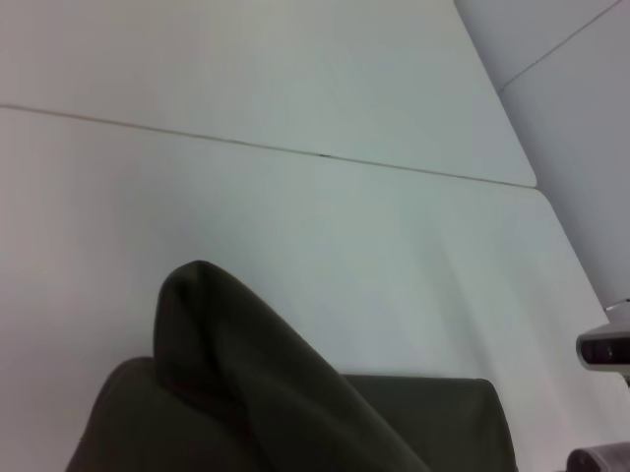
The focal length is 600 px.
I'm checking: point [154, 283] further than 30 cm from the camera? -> yes
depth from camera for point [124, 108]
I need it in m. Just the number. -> 0.448
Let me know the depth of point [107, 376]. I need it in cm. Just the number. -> 34.7
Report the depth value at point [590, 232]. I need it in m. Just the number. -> 0.884
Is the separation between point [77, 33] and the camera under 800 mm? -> yes
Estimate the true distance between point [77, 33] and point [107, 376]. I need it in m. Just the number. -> 0.261
